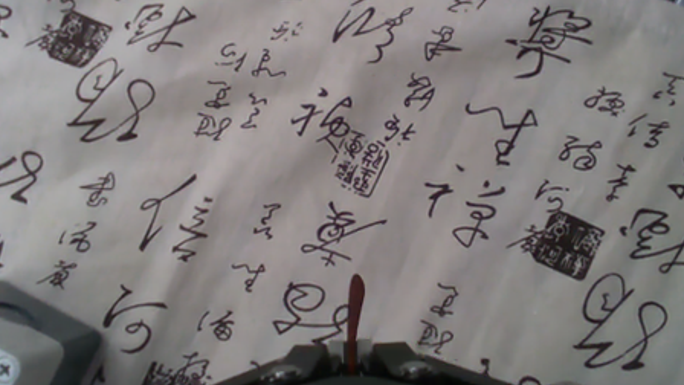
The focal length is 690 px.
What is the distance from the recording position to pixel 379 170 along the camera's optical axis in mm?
382

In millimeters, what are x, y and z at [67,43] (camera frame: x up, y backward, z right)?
(86, -399, -157)

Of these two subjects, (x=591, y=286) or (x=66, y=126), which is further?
(x=66, y=126)

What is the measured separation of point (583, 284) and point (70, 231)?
0.285m

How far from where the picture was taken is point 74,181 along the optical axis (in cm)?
39.8

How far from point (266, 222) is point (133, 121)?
9.5 centimetres

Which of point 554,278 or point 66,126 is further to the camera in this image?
point 66,126

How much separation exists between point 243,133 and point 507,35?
0.157 metres

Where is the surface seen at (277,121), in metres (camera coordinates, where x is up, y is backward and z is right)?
(0.040, -0.385, -0.036)

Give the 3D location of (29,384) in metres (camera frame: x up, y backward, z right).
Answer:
(-0.088, -0.329, -0.144)

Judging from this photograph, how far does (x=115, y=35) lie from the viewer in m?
0.397

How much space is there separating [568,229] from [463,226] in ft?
0.185

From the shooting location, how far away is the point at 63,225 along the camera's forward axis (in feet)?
1.304

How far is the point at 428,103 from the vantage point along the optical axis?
0.381m

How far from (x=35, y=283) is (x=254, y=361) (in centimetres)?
13.1

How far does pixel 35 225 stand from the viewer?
39.9cm

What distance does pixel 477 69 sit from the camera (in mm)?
377

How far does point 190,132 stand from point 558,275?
218 mm

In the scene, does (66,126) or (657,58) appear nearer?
(657,58)

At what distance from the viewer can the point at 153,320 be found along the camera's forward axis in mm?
390

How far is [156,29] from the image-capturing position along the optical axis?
1.289ft
